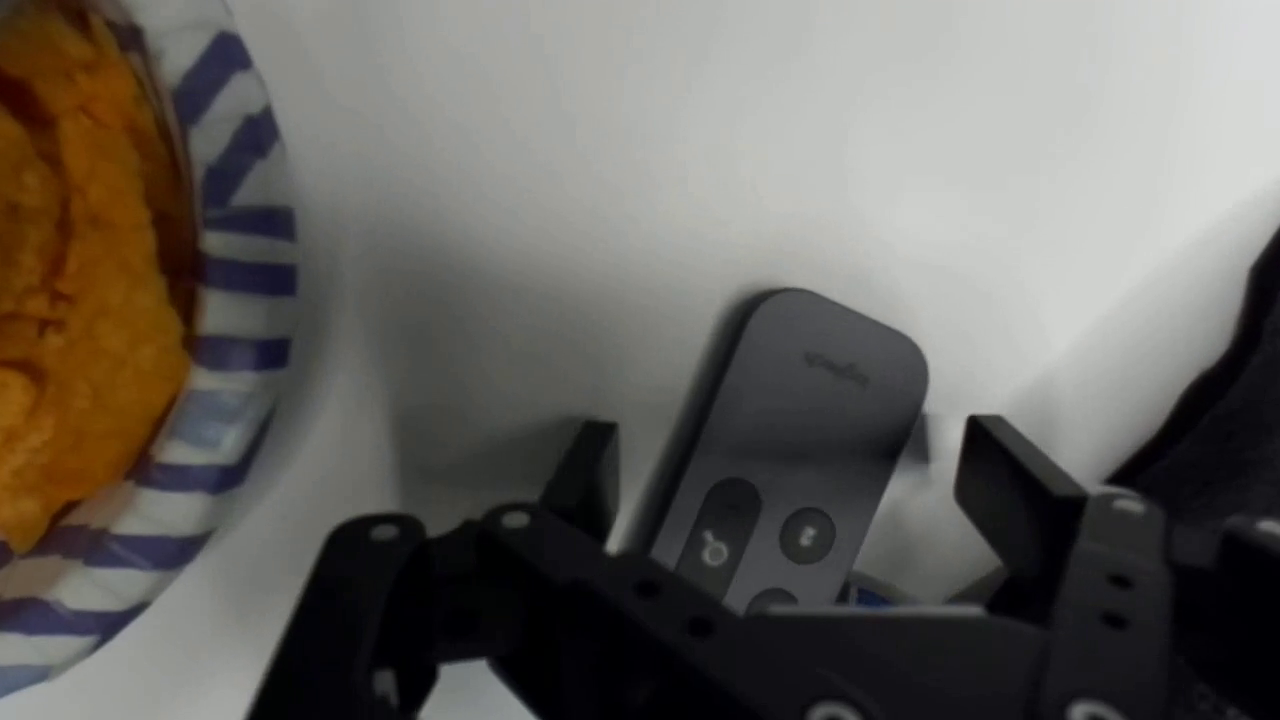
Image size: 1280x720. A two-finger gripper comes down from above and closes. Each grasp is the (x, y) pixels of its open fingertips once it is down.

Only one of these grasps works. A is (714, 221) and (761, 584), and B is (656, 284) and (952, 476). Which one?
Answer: B

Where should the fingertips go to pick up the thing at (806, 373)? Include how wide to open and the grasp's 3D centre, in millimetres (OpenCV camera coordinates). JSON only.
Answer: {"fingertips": [[653, 389], [910, 493]], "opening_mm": 68, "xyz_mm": [33, 18, 166]}

